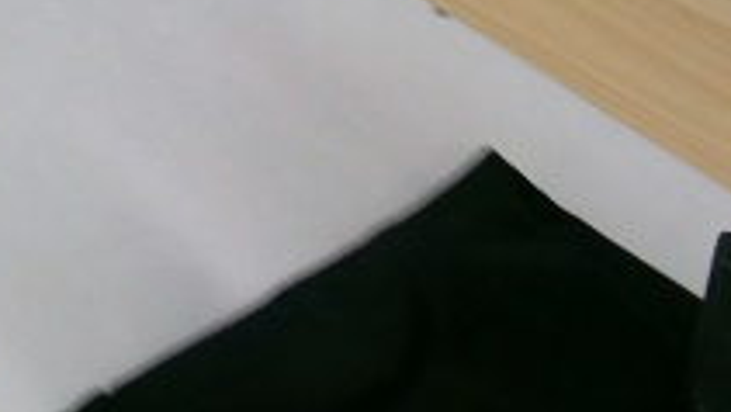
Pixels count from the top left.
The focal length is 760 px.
Give the depth of the wooden strip at column 618, row 1 relative to the camera. In millimetres, please. Just the number.
262
what is distance of pixel column 168, row 271 to the camera
In millimetres, please. Just the number.
173
Camera distance of pixel column 29, row 309? In millimetres, please. Just the number.
165
Estimate the camera's range to pixel column 278, row 337. In millimetres, please. Just the number.
160
camera to pixel column 265, row 98 distance pls
In millimetres, please. Just the number.
204
What's the camera depth reading for pixel column 452, row 306? In millimetres, please. Just the number.
165
Length of the straight line joining pixel column 265, row 98 and the wooden strip at column 618, row 1? In millimetres, please. Just the number.
130
